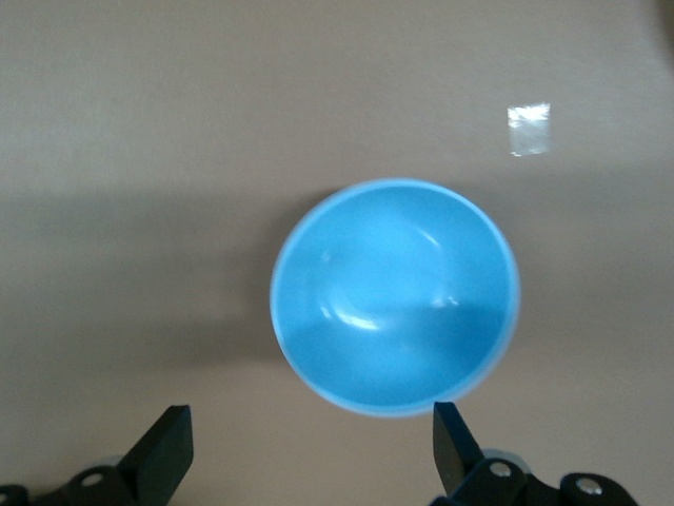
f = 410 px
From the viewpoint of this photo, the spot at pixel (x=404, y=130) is 10 in away.
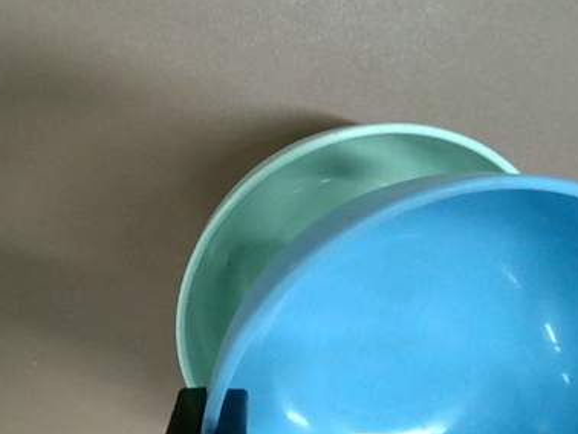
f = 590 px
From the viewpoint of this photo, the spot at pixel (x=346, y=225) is 5 in away.
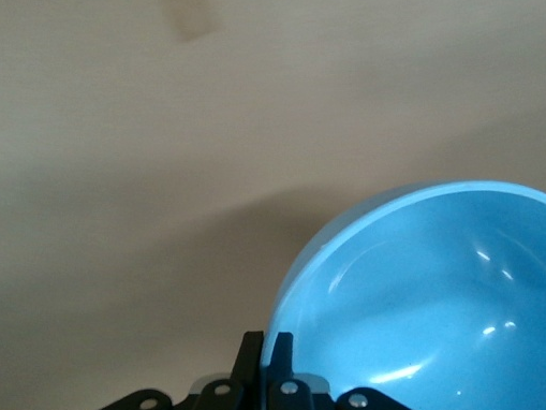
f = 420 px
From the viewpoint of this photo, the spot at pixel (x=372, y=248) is 7 in away.
